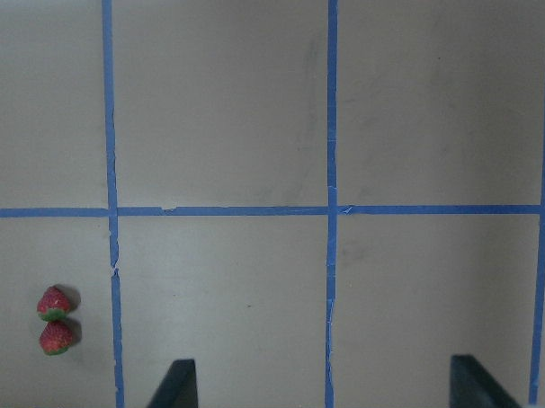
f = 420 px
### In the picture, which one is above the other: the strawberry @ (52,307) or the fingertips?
the strawberry @ (52,307)

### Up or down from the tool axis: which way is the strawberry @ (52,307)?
down

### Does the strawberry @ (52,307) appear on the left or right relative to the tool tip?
left

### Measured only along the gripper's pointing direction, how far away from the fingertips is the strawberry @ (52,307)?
28.0 cm

